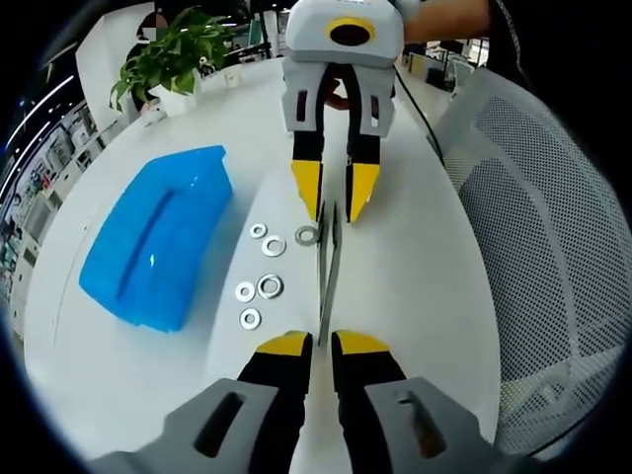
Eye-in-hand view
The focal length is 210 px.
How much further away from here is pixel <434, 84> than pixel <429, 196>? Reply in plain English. Pixel <434, 84> is 2864 millimetres farther back.
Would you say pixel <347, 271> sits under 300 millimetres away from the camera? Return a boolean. true
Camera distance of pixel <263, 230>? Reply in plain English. Roughly 175 millimetres.
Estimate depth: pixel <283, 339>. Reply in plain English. I'd estimate 97 millimetres.
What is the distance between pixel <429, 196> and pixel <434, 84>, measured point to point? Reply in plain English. Just about 4944 millimetres.
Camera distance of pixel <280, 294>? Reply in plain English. Roughly 142 millimetres from the viewpoint.
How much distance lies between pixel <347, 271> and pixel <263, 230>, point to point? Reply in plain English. About 79 millimetres, straight-line.
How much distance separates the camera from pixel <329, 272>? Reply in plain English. Estimated at 151 millimetres.
